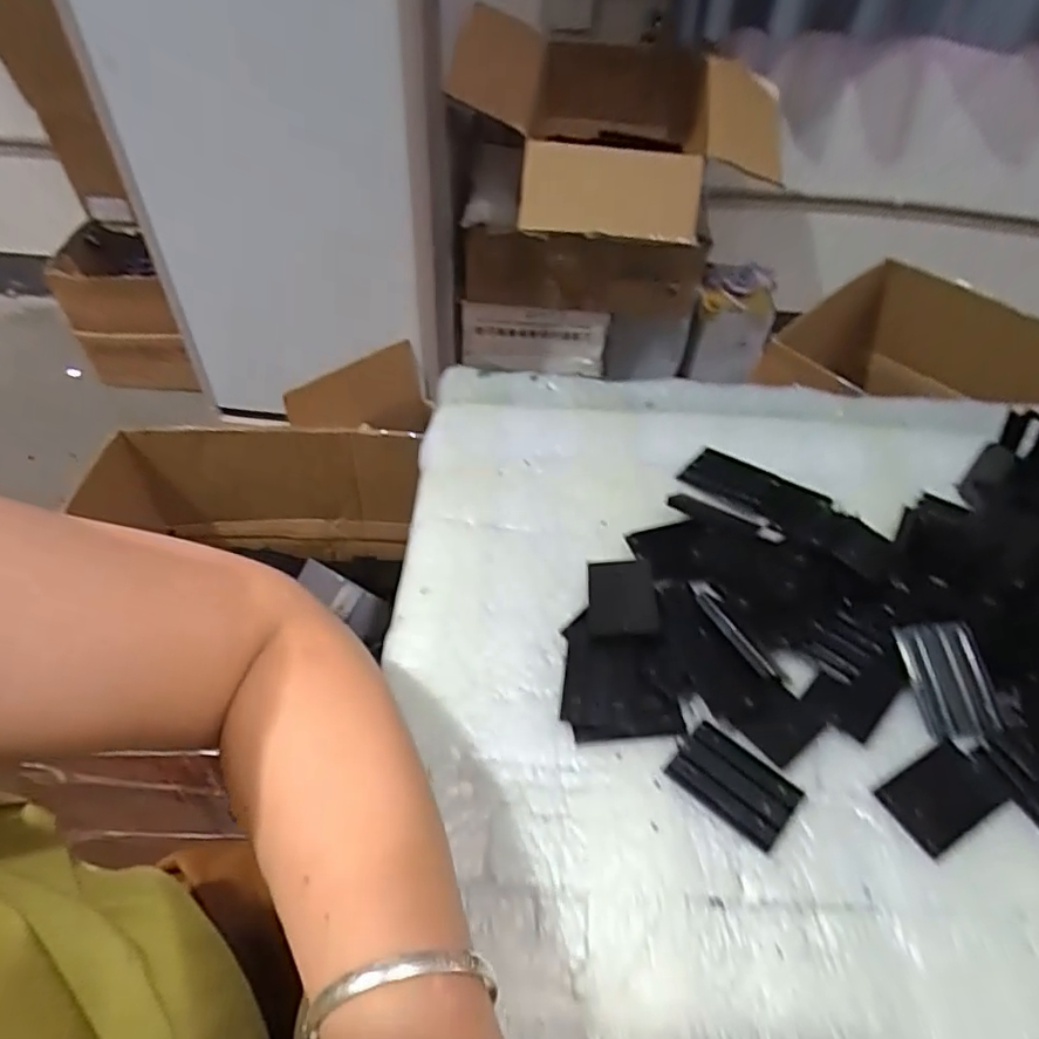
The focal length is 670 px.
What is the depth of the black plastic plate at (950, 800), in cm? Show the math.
Edges: (913, 840), (996, 772)
Actual size ≈ 4.9 cm
Apparent size = √((996 − 913)² + (840 − 772)²) = 107 px
Distance from the camera = focal length × actual size ÷ apparent size = 670 × 4.9 ÷ 107 = 30.7 cm
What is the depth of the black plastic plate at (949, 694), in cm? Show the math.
Edges: (928, 623), (973, 749)
Actual size ≈ 6.7 cm
Apparent size = √((973 − 928)² + (749 − 623)²) = 134 px
Distance from the camera = focal length × actual size ÷ apparent size = 670 × 6.7 ÷ 134 = 33.5 cm
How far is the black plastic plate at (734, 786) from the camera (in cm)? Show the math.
Edges: (679, 743), (787, 824)
Actual size ≈ 6.2 cm
Apparent size = √((787 − 679)² + (824 − 743)²) = 135 px
Distance from the camera = focal length × actual size ÷ apparent size = 670 × 6.2 ÷ 135 = 30.8 cm
